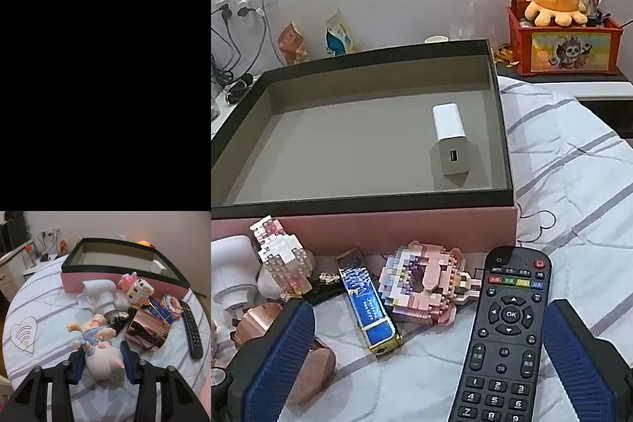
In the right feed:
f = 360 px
Would you say the open pink box at (346, 223) is behind the surface at (449, 404), depth-wise, from the camera's view? (Y/N) Y.
Judging from the image, how far is the open pink box at (346, 223) from the surface at (391, 42)? Answer in centimetres. Reply in plain English. 108.8 cm
How much further from the lens than the black remote at (500, 360) is the round bed at (608, 220)? Answer in centimetres. Reply in plain English. by 6.1 cm
Say the depth of the blue bar at (369, 308). Answer in centimetres. Reply in plain English. The blue bar at (369, 308) sits about 22.3 cm away.
The surface at (274, 405) vs the surface at (479, 213): is the first one nearer the camera? (Y/N) Y.
What is the depth value of the surface at (450, 82)? Answer in centimetres. Reply in plain English. I'd estimate 39.5 cm.
What's the distance from my viewpoint to the surface at (347, 25)? Answer in centimetres. Reply in plain English. It's about 109.8 cm away.
Can you tell how far the surface at (391, 42) is from the camera? Answer in centimetres. Reply in plain English. 115.1 cm.
